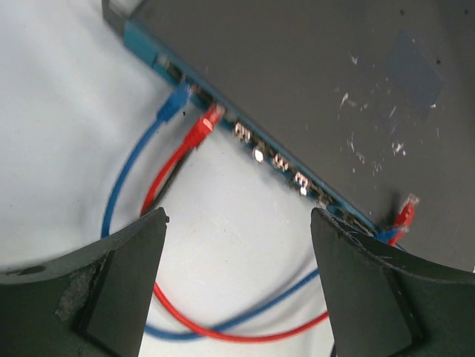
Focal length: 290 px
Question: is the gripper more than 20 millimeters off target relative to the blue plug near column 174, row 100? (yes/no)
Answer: Yes.

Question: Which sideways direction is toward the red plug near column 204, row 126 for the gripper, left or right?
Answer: Left.

